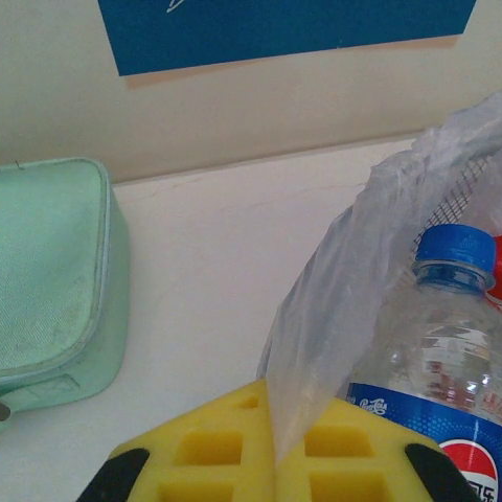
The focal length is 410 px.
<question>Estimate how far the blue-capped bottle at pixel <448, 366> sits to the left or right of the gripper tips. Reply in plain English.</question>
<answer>The off-center distance of the blue-capped bottle at pixel <448, 366> from the gripper centerline is 6 cm to the right.</answer>
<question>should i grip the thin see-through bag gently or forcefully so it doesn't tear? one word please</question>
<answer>gently</answer>
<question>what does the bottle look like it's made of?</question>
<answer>clear plastic</answer>
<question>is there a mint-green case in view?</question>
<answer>yes, there's one on the left side.</answer>
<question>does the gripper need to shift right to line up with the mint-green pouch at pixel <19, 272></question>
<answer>No</answer>
